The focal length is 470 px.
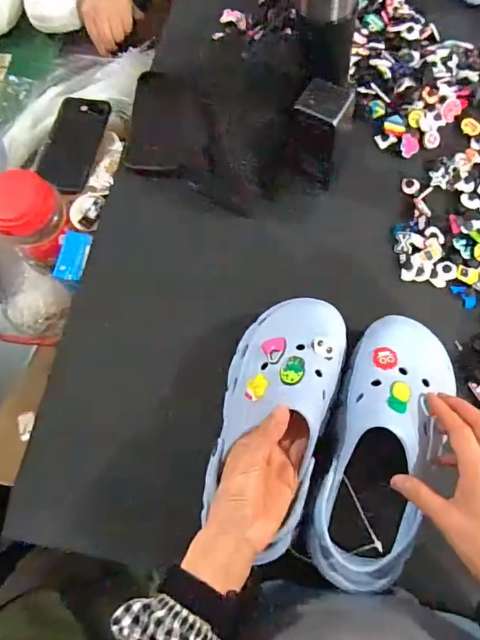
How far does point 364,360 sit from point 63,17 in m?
0.78

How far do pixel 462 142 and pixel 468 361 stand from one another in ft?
0.95

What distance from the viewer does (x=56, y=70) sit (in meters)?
0.80

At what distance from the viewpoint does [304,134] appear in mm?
615

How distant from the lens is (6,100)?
796mm

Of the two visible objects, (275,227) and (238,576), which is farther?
(275,227)

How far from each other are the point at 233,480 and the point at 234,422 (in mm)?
70

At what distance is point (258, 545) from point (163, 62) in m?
0.62

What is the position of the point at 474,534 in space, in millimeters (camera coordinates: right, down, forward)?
(179, 162, 353)

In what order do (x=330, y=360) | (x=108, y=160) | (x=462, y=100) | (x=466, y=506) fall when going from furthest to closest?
(x=108, y=160) → (x=462, y=100) → (x=330, y=360) → (x=466, y=506)

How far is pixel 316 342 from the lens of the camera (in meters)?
0.46

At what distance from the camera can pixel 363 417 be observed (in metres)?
0.42

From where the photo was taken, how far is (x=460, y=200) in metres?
0.56

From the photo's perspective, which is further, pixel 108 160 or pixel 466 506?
pixel 108 160

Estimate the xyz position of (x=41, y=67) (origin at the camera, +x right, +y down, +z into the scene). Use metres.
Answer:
(-0.332, -0.428, 0.806)

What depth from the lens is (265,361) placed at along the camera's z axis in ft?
1.53

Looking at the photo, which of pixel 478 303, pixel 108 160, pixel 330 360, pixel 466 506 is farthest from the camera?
pixel 108 160

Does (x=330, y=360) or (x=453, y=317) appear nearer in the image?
(x=330, y=360)

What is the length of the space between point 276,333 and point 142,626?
262mm

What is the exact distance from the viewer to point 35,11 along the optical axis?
2.661 feet

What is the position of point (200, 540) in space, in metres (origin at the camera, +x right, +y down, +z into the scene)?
(-0.030, 0.174, 0.385)

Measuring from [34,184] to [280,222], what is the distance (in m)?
0.31

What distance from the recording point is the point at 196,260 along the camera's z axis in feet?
2.13
